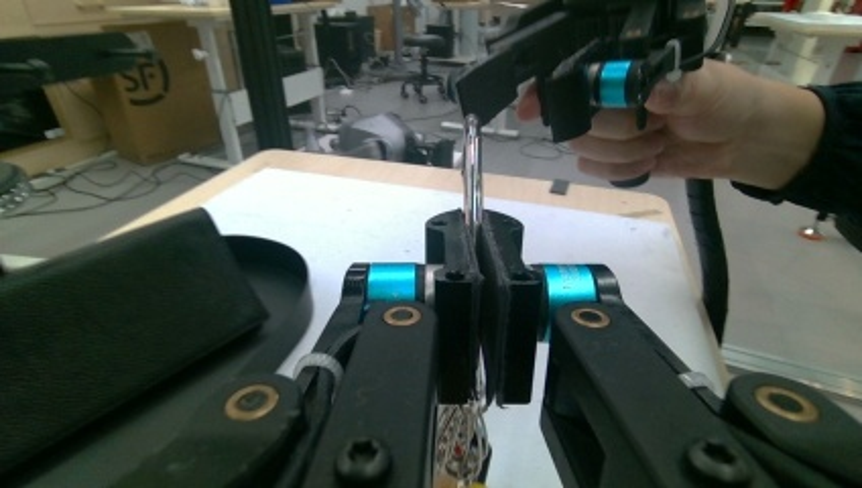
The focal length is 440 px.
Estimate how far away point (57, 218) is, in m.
1.73
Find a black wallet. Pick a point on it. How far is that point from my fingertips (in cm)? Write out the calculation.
Where the fingertips would meet: at (468, 273), depth ≈ 11.4 cm
Black wallet: at (125, 310), depth ≈ 26.8 cm
Ahead = object depth − fingertip depth = 26.8 − 11.4 = 15.4 cm
Right of the fingertips ≈ -19.7 cm
Down from the fingertips ≈ 3.3 cm
Distance = √(ahead² + right² + down²) = √(15.4² + (-19.7)² + 3.3²) = 25.2 cm
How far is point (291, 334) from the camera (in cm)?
30.0
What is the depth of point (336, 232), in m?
0.45
